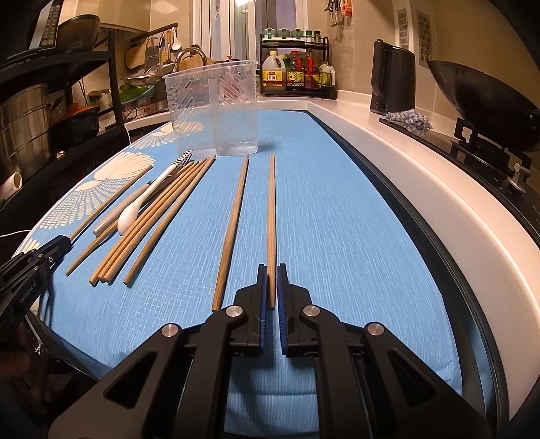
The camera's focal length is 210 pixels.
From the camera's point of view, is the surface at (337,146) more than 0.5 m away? no
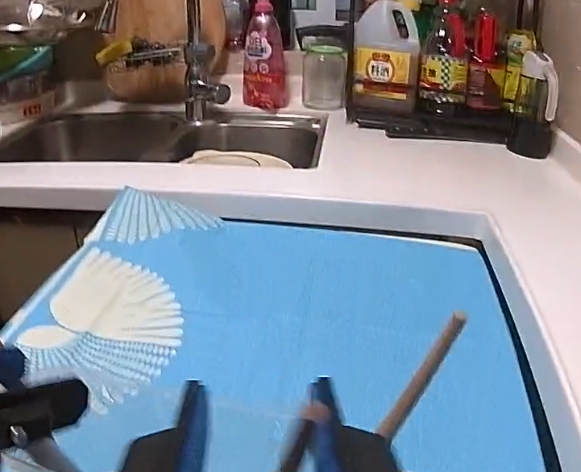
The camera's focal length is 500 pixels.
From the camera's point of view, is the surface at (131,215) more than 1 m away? no
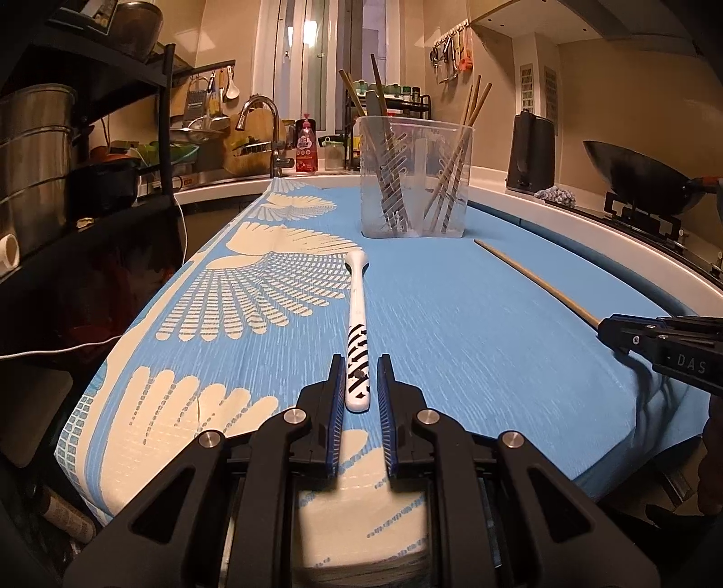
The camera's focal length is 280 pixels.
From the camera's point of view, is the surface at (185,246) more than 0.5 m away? yes
